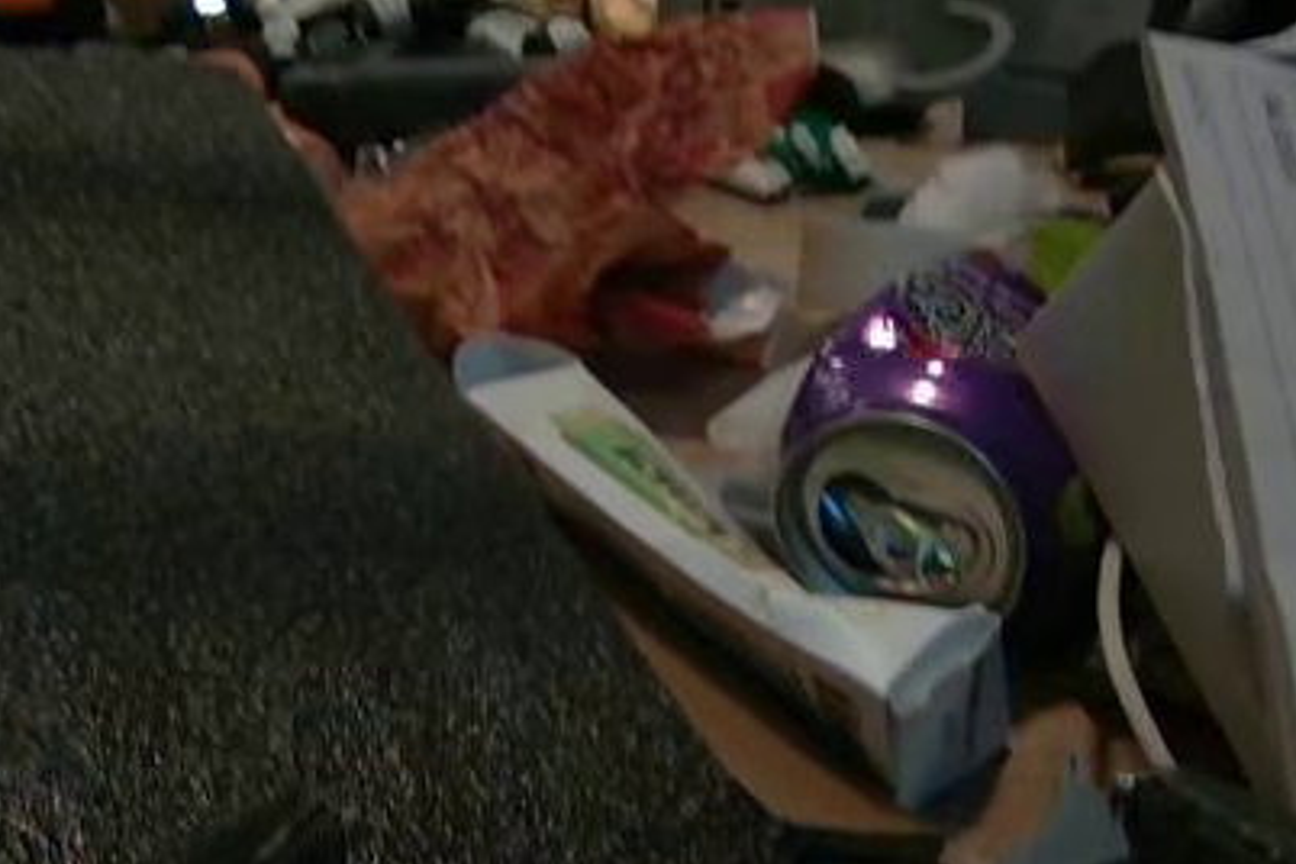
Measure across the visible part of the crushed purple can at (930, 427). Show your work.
Real size ≈ 5.3 cm
Edge pixels: (795, 397), (1071, 459)
Apparent size = √((1071 - 795)² + (459 - 397)²) = 283 px
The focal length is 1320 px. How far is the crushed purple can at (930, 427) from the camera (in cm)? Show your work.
Distance from the camera = focal length × real size / apparent size = 1320 × 5.3 / 283 = 24.7 cm
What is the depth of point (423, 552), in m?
0.20
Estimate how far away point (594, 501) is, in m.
0.25
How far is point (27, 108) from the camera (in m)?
0.24
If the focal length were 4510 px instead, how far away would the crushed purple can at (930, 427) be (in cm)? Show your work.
Distance from the camera = focal length × real size / apparent size = 4510 × 5.3 / 283 = 84.5 cm
